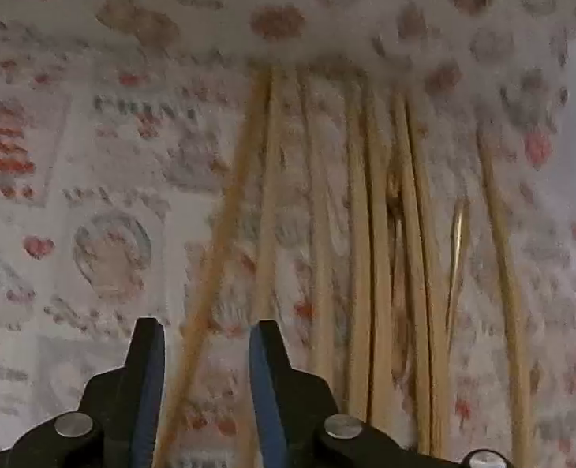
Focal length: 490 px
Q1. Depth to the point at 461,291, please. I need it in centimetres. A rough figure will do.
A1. ~21 cm

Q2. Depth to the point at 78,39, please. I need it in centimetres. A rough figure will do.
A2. ~23 cm

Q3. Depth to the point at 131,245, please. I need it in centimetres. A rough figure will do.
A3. ~17 cm

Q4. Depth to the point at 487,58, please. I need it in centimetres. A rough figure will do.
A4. ~31 cm

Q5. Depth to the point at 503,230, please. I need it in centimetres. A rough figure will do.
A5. ~25 cm

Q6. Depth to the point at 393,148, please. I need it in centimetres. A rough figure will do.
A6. ~27 cm

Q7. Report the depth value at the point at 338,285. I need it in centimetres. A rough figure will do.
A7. ~19 cm

